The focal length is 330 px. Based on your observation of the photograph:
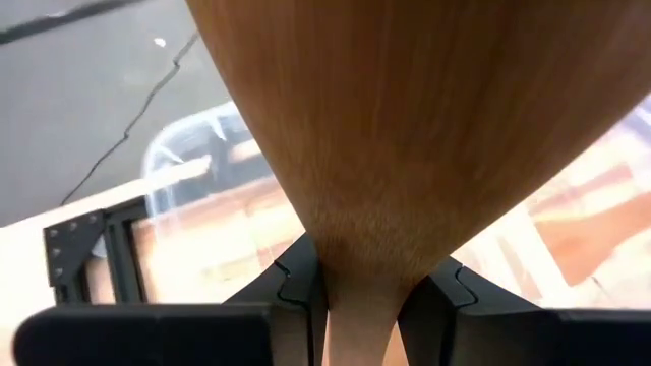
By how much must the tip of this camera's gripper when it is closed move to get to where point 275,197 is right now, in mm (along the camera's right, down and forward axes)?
(-67, -6, 246)

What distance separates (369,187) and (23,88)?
197.5 cm

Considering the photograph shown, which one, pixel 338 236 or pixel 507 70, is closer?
pixel 507 70

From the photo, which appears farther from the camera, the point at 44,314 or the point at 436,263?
the point at 436,263

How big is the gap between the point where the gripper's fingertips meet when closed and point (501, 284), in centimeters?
28.1

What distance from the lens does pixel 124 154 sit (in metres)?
1.330

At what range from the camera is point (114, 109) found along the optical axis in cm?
138.8

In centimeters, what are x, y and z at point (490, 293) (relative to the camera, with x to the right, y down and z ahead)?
(3.1, 2.1, 6.2)

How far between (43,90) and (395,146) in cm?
191.3

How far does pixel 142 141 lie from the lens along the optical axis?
1339 mm

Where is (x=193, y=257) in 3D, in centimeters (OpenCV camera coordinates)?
(-14.0, 7.5, 34.3)

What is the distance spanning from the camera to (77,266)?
12.62 inches

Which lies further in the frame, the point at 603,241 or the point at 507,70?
the point at 603,241

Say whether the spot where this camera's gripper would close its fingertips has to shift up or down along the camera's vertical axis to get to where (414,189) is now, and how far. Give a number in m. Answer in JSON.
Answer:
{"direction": "up", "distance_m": 0.018}

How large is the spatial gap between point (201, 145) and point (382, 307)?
190 millimetres

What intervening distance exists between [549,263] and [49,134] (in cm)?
176.8

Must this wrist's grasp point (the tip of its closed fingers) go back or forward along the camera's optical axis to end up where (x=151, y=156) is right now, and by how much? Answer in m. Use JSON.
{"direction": "forward", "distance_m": 0.106}

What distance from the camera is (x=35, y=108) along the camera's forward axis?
4.627 ft

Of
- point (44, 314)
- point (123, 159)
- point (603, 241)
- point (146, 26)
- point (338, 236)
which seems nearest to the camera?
point (44, 314)

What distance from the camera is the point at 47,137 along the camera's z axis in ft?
4.492

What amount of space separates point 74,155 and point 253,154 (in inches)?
53.97

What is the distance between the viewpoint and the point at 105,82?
1.425 meters

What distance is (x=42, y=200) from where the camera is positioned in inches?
50.97

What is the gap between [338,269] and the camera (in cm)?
7.8

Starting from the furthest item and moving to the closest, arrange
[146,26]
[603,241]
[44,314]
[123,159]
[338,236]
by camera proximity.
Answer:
[146,26]
[123,159]
[603,241]
[338,236]
[44,314]

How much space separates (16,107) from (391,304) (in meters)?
1.945

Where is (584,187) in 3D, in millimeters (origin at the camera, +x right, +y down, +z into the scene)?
(273, 2, 346)
